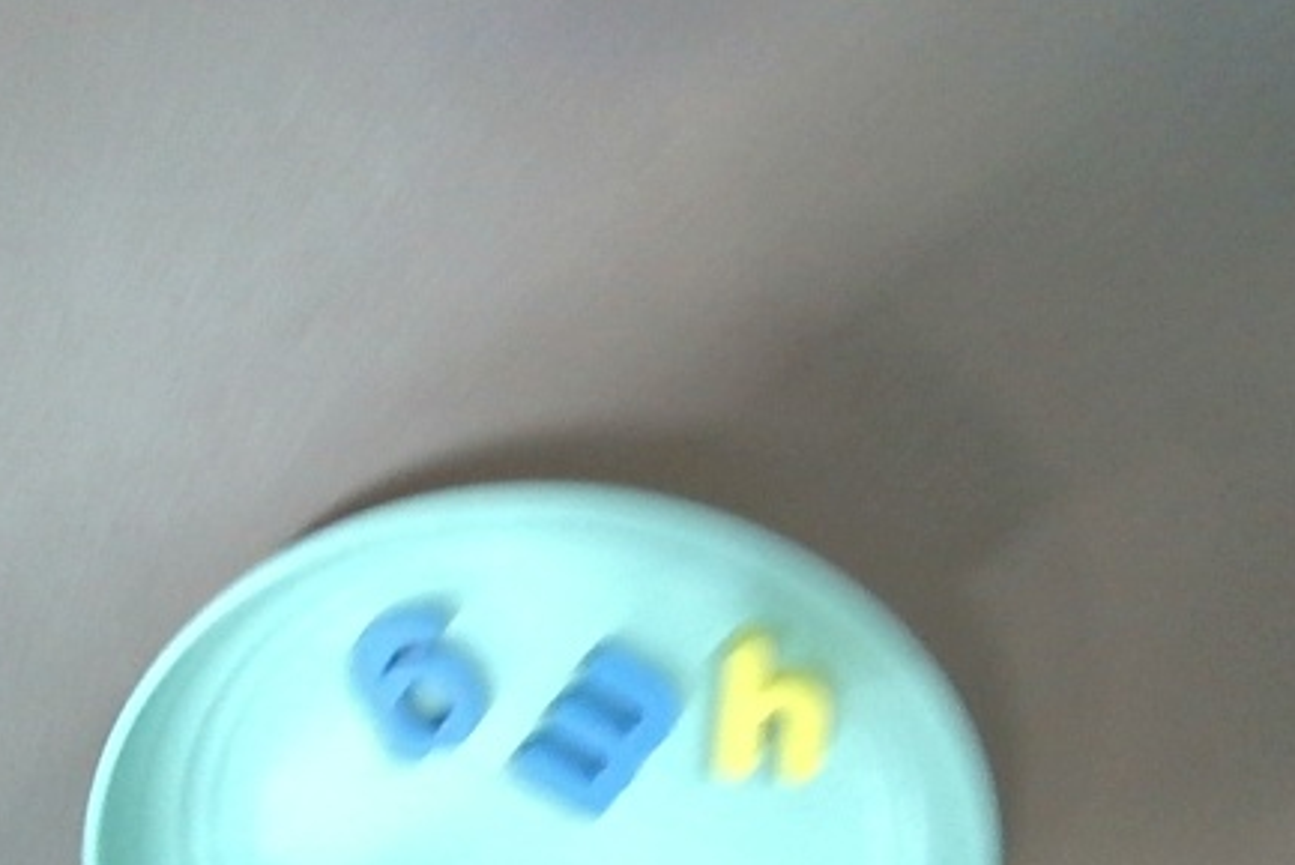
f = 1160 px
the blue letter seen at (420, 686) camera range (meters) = 0.255
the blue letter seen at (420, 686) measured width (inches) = 0.9
